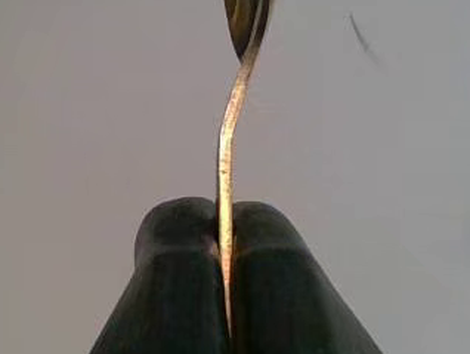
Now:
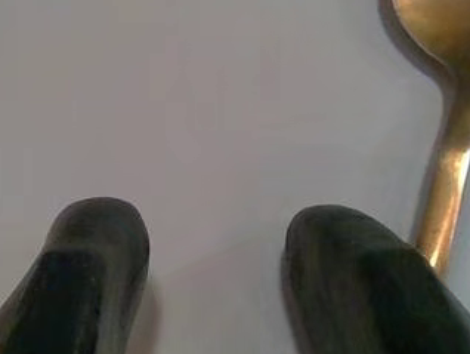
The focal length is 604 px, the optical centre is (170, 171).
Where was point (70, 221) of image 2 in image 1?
on the gripper
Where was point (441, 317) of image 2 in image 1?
on the gripper
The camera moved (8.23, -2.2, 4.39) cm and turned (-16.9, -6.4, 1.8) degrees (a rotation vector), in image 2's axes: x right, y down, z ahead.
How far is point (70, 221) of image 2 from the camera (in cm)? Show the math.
Same point in image 1: it moves with the camera, so can't triangulate
Estimated depth ~ 11.8 cm
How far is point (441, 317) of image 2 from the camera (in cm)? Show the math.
Same point in image 1: it moves with the camera, so can't triangulate
Estimated depth ~ 6.7 cm
